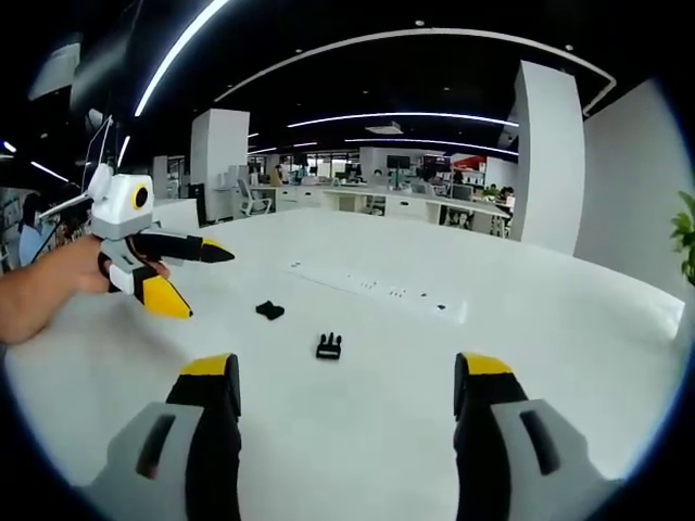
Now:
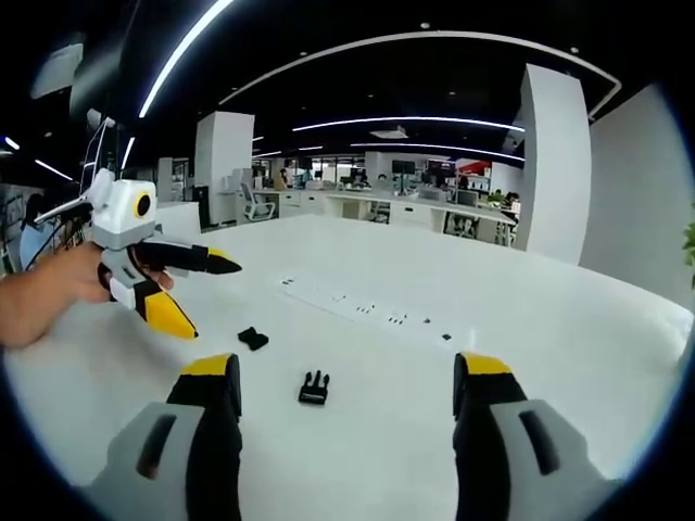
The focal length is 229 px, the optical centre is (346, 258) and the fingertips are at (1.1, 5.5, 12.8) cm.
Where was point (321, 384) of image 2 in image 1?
[334, 343]
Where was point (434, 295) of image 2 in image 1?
[432, 276]
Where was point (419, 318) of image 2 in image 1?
[417, 292]
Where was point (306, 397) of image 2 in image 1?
[322, 354]
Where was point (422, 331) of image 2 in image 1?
[420, 303]
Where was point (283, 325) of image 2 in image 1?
[296, 299]
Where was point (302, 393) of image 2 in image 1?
[318, 350]
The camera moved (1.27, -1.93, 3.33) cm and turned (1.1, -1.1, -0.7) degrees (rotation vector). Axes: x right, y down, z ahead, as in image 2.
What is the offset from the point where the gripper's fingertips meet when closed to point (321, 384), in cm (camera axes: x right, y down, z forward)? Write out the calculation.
Match in image 1: (334, 343)
Lens distortion: too large to triangulate
Depth ≈ 16.3 cm
Right of the camera ≈ -2.0 cm
Down from the camera ≈ 10.2 cm
From the fingertips = (right, down, depth) - fingertips = (-2.0, 10.2, 16.3) - (1.1, 5.5, 12.8) = (-3.1, 4.7, 3.5) cm
Between the fingers? no
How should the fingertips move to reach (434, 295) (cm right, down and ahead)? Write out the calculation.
Match in image 1: (432, 276)
Lens distortion: too large to triangulate
Depth ≈ 31.4 cm
Right of the camera ≈ 13.0 cm
Down from the camera ≈ 5.5 cm
From the fingertips = (right, down, depth) - fingertips = (13.0, 5.5, 31.4) - (1.1, 5.5, 12.8) = (11.9, 0.0, 18.6) cm
Between the fingers? no
